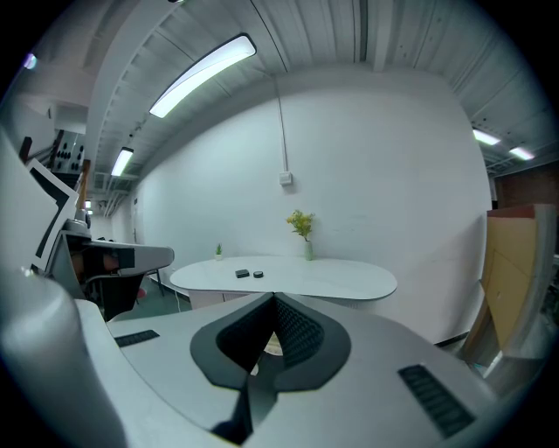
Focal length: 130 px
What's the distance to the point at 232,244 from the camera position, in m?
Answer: 1.175 metres.
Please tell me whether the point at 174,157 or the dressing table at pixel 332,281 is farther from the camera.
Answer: Farther: the point at 174,157
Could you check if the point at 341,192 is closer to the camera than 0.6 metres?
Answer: No.
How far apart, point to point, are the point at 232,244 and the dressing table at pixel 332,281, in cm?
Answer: They're about 93.1 centimetres apart.
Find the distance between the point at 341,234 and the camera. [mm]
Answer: It's roughly 826 millimetres from the lens.
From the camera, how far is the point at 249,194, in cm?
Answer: Its depth is about 106.0 centimetres.
